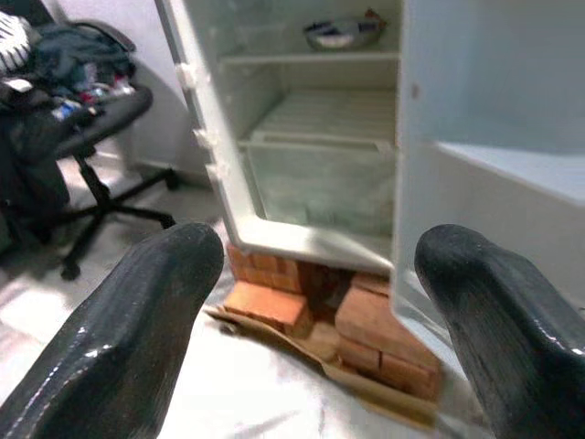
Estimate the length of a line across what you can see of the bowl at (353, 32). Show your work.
Physical size ≈ 13.1 cm
Edge pixels: (307, 39), (383, 28)
Size in the image = √((383 − 307)² + (39 − 28)²) = 77 px
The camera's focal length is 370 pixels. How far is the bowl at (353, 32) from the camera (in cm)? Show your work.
Depth = focal length × physical size ÷ size in the image = 370 × 13.1 ÷ 77 = 62.9 cm
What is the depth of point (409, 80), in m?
0.409
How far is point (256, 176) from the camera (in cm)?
86.9
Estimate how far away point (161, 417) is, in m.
0.072
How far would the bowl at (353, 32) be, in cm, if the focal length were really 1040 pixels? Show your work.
Depth = focal length × physical size ÷ size in the image = 1040 × 13.1 ÷ 77 = 176.9 cm
